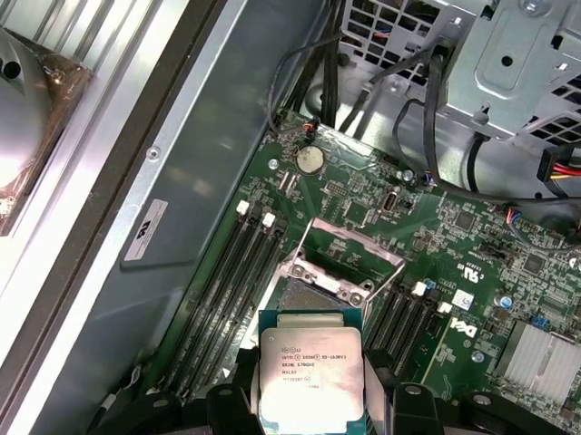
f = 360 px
Q1. distance camera the cpu cover at <335, 284>
Report lengths in cm.
A1. 25.8 cm

Q2. distance camera the spot at <474, 16>
Report lengths in cm.
A2. 19.3 cm

Q3. distance camera the spot at <338, 300>
Report lengths in cm.
A3. 26.0 cm

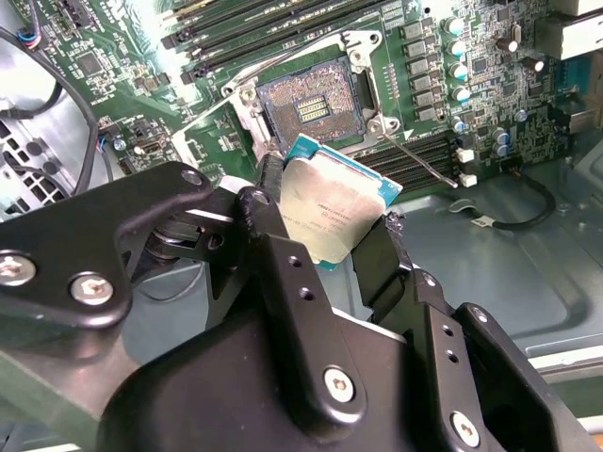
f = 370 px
Q4. distance camera the spot at <425, 137>
Report lengths in cm.
A4. 25.4 cm

Q5. distance camera the cpu at <330, 212>
Report lengths in cm.
A5. 14.5 cm

Q6. distance camera the spot at <374, 197>
Report lengths in cm.
A6. 13.9 cm

